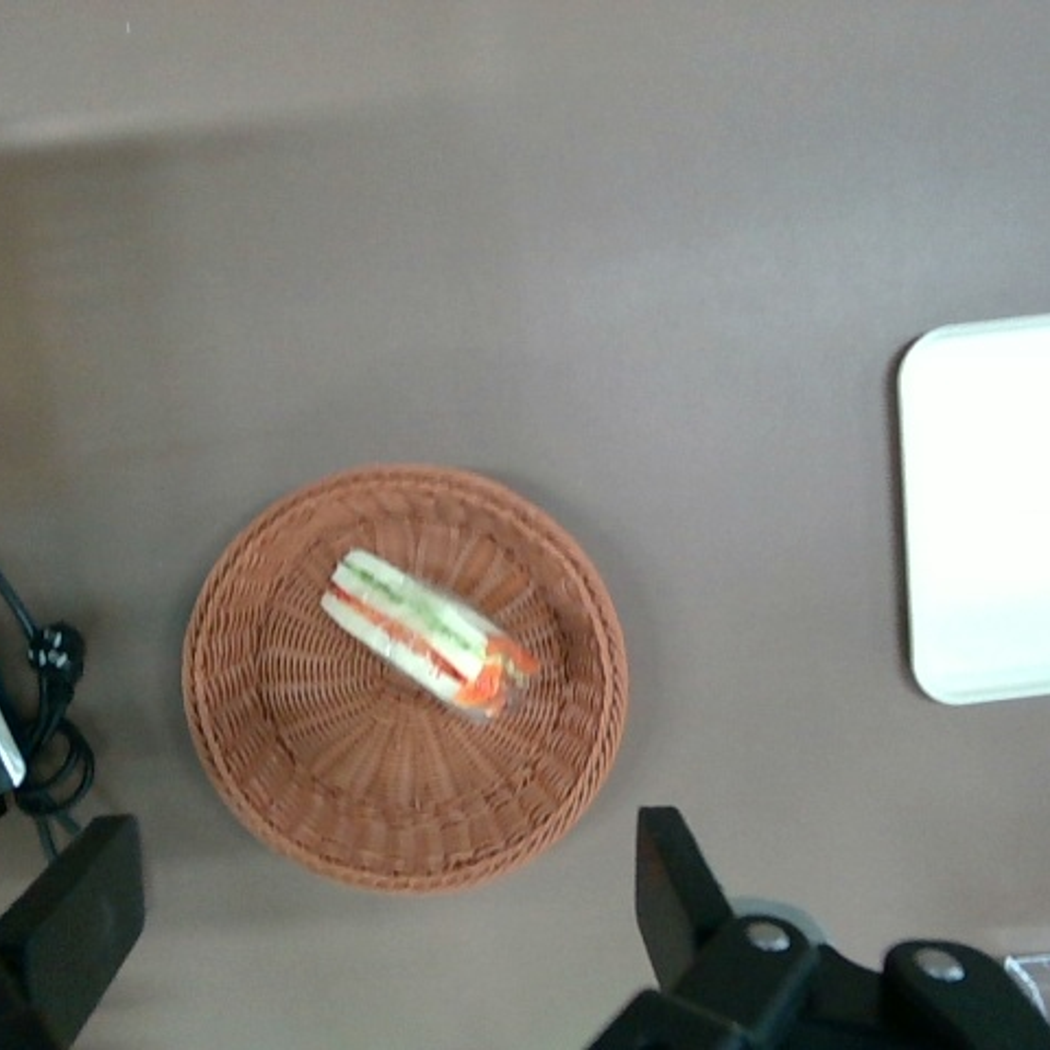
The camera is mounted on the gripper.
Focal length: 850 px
The physical width of the basket at pixel [298, 766] comes out to 293 millimeters.
Comparing how far the sandwich at pixel [432, 631] and the basket at pixel [298, 766] are from the camera, the nearer is the sandwich.
The distance from the basket at pixel [298, 766] to the sandwich at pixel [432, 631] is 186 millimeters.
